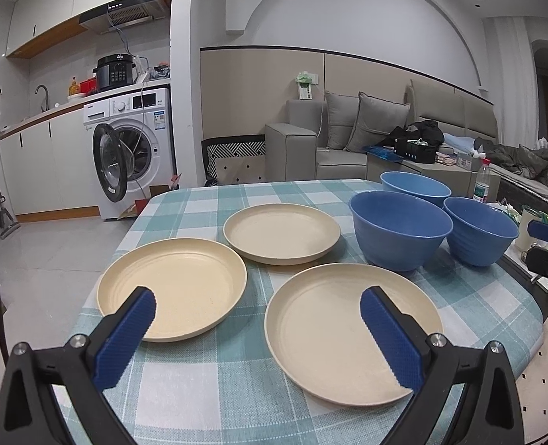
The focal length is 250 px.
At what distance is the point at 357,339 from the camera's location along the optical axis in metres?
0.23

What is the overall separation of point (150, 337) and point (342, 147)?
1.83 m

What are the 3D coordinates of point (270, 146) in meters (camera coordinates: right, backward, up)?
(-0.021, -1.736, 0.560)

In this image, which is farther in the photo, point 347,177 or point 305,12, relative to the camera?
point 305,12

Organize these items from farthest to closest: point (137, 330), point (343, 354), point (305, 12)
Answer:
1. point (305, 12)
2. point (343, 354)
3. point (137, 330)

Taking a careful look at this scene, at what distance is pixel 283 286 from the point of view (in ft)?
0.90

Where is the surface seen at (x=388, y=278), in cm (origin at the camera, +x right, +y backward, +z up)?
(14.8, -28.6, -7.2)

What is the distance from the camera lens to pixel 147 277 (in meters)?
0.31

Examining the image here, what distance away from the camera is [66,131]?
1.20m

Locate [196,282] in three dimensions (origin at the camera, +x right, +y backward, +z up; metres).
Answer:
(-0.106, -0.316, -0.083)

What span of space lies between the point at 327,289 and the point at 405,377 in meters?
0.23

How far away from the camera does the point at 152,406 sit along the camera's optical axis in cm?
15.1

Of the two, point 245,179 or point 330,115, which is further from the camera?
point 245,179

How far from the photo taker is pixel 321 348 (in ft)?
0.72

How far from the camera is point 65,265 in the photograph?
985 mm

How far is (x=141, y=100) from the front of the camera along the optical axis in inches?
46.46

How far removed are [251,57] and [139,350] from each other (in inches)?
82.17

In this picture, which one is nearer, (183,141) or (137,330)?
(137,330)

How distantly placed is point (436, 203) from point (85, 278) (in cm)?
139.2

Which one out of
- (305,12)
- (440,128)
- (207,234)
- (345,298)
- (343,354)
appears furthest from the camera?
(440,128)

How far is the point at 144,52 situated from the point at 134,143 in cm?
99.1

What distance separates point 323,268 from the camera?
30.7 centimetres

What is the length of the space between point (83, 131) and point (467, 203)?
202.2 centimetres
